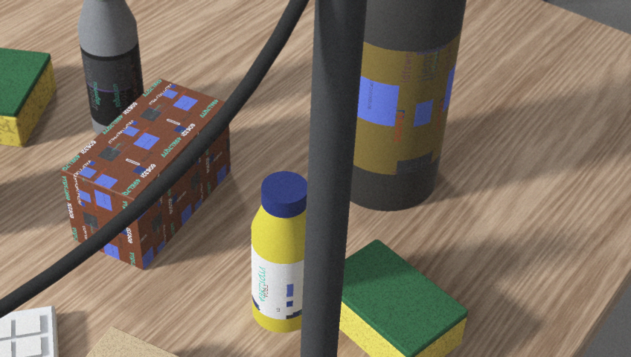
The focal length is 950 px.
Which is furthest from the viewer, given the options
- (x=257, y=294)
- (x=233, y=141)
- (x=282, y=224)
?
(x=233, y=141)

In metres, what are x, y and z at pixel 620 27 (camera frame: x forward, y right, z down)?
(2.147, 0.688, -0.340)

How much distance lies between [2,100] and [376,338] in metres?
0.375

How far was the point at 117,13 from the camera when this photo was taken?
739 mm

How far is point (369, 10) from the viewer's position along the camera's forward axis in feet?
2.112

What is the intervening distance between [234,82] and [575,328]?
38.2 cm

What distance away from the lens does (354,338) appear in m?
0.658

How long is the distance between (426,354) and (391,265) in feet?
0.231

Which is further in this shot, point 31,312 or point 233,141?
point 233,141

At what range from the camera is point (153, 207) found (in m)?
0.685

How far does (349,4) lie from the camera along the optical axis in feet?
0.919

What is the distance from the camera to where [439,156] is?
75.7cm

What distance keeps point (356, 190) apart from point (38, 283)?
47.9 centimetres

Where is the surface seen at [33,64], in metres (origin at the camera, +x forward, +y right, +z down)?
(0.823, -0.244, -0.099)

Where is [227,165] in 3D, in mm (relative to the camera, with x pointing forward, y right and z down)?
(778, -72, -11)

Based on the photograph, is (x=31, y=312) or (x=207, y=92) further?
(x=207, y=92)

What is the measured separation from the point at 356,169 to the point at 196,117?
0.130 metres

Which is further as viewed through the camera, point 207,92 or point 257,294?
point 207,92

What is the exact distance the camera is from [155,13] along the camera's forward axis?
95.8 cm

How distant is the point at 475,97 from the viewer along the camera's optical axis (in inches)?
34.48

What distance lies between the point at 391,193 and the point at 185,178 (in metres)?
0.161

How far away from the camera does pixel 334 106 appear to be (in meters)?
0.305

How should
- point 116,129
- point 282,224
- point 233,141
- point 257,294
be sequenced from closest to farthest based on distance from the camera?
point 282,224 → point 257,294 → point 116,129 → point 233,141
